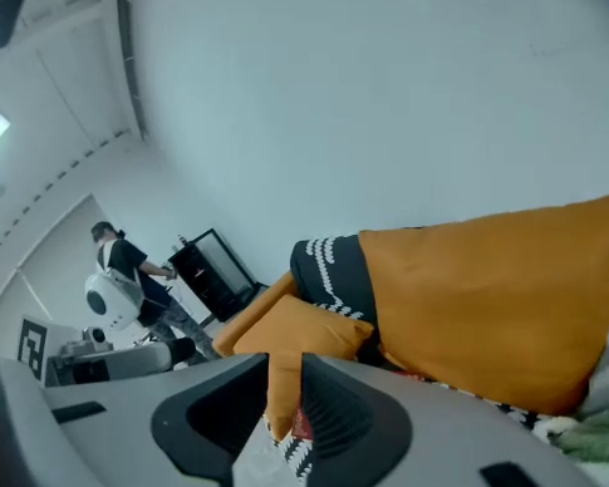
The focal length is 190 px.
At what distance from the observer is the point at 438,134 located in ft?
1.050

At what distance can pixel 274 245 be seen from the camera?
1.265 m

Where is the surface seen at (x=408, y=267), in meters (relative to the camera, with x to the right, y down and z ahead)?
(0.206, 0.045, 0.352)

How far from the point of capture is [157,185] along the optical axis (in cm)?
201.0

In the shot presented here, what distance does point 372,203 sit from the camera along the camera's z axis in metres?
0.544

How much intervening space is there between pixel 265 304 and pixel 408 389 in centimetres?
89.4

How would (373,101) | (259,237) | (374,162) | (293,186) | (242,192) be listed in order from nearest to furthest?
(373,101)
(374,162)
(293,186)
(242,192)
(259,237)

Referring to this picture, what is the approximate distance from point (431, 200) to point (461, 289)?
0.756 feet

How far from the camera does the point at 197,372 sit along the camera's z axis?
0.218 ft

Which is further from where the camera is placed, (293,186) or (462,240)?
(293,186)

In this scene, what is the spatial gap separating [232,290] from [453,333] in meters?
2.218

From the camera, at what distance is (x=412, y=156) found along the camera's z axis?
0.386 m

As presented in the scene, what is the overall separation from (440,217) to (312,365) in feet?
1.561

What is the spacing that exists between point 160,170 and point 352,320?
275.7 centimetres

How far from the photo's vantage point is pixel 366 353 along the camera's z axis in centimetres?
51.5

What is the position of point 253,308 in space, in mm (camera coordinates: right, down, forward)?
(-254, 321, 884)

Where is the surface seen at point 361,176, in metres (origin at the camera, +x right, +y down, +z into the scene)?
(0.159, -0.189, 0.517)

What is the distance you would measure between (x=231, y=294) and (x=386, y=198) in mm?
2082

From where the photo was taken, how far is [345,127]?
0.459 meters

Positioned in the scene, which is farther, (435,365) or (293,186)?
(293,186)

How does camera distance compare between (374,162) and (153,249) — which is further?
(153,249)

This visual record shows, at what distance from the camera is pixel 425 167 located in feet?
1.245

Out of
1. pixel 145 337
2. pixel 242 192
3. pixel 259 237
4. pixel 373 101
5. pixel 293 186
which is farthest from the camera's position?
pixel 145 337
